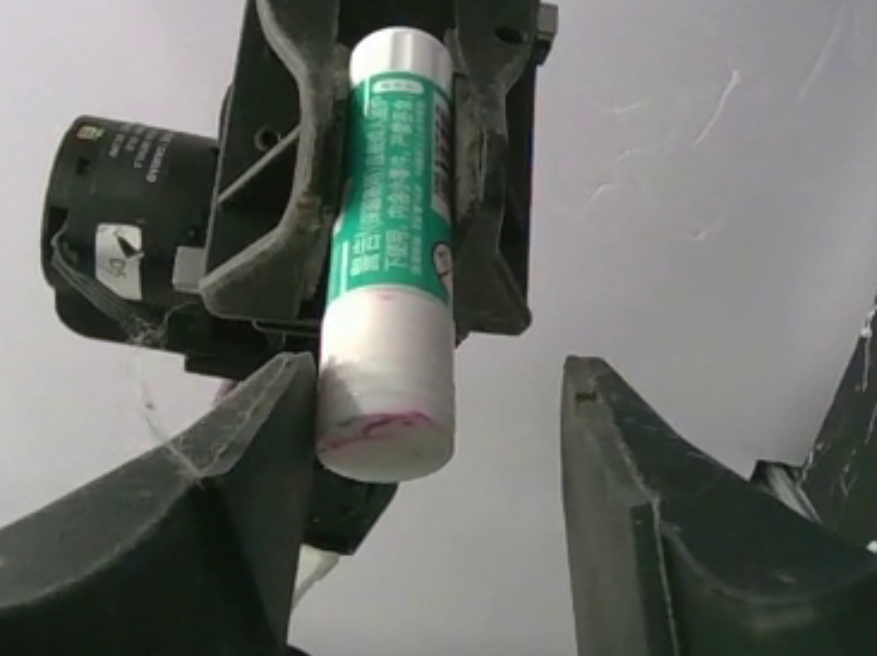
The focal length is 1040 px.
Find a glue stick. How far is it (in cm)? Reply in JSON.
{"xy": [384, 338], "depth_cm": 14.4}
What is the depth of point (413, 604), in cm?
85.9
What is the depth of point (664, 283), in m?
0.783
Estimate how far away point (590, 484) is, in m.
0.102
